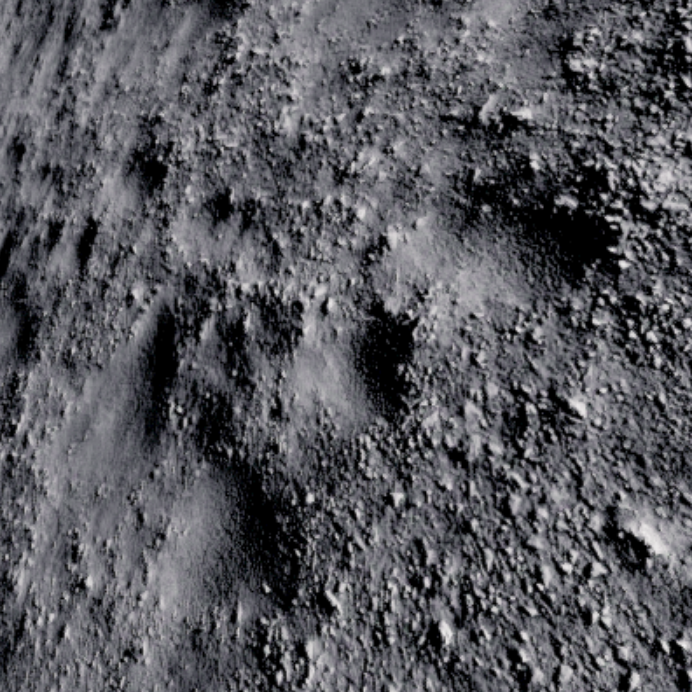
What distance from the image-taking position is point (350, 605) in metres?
2.54

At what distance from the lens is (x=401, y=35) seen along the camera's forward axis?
14.0ft

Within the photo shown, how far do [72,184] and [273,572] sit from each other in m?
5.67

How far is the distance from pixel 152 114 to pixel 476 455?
536 cm

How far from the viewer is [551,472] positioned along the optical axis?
2.36 meters

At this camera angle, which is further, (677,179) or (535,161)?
(535,161)

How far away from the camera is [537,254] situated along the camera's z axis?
9.41 ft

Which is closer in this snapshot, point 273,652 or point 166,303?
point 273,652

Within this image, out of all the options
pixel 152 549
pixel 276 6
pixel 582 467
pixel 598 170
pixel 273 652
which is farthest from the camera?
pixel 276 6

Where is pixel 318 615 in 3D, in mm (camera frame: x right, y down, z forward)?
(-138, 1305, 2595)

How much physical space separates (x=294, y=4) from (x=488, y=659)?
5.50m

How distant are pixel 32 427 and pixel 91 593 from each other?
6.43ft

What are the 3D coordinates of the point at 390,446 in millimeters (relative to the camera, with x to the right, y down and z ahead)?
(212, 515, 2809)

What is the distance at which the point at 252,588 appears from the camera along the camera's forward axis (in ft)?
9.37

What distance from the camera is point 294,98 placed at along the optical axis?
4.70 m

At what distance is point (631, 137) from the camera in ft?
9.47

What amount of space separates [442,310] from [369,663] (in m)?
1.74

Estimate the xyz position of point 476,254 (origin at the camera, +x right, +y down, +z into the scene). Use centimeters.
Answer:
(67, -47, 306)

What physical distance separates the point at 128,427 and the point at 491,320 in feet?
8.95

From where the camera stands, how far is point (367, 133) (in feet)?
13.1

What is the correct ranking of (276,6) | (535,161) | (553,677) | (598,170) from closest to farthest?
(553,677), (598,170), (535,161), (276,6)

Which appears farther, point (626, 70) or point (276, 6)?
point (276, 6)

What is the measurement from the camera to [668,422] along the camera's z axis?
2.23m
